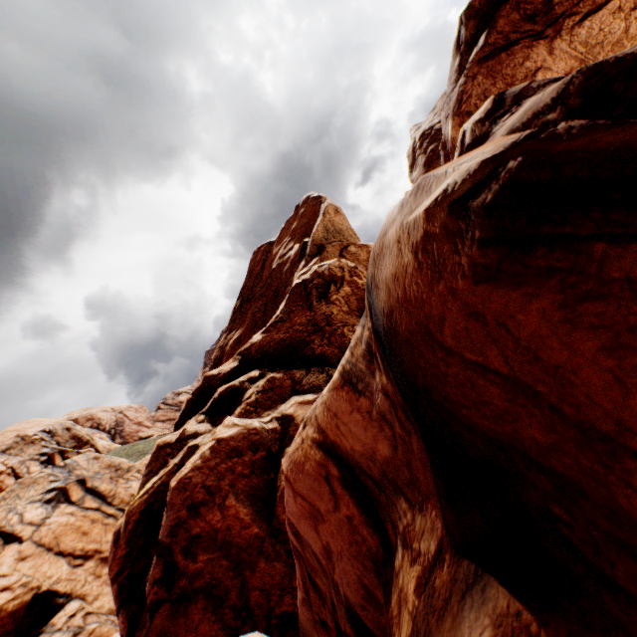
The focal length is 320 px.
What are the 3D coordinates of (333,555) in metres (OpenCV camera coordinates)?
(0.27, 4.20, 5.64)

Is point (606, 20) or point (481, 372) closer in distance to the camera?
point (481, 372)

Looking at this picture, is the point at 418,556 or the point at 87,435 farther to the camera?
the point at 87,435

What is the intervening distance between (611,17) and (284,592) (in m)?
31.7

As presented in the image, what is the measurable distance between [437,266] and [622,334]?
1.67 m

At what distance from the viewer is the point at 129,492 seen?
28109mm

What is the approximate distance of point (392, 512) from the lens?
4.73m

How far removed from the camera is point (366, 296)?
610 centimetres

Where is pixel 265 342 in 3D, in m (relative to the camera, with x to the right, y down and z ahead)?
(-2.54, 1.17, 15.22)

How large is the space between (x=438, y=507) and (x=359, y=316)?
1294cm

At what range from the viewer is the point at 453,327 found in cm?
309

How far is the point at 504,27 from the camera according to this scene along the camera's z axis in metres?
22.2

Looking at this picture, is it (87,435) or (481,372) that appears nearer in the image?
(481,372)

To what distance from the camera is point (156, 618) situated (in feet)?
27.3

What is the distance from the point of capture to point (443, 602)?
327 centimetres

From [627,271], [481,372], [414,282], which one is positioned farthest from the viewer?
[414,282]

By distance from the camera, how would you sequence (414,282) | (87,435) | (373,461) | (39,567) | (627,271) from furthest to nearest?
(87,435) → (39,567) → (373,461) → (414,282) → (627,271)

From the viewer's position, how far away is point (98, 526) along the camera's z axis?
79.3ft

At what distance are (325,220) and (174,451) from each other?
14.9m

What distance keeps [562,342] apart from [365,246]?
16.4 meters

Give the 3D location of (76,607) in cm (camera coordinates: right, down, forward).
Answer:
(-1440, 1718, 1892)

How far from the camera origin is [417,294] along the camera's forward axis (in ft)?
12.3

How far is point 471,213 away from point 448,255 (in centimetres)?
48
